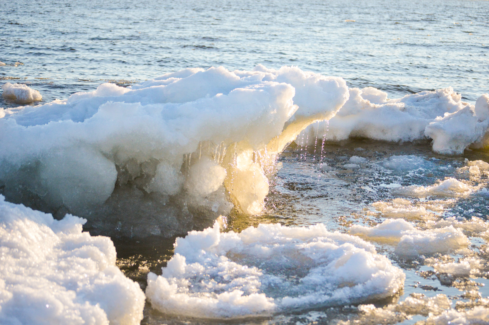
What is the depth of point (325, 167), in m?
6.504
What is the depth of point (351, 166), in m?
6.582
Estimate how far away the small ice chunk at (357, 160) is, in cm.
685.2
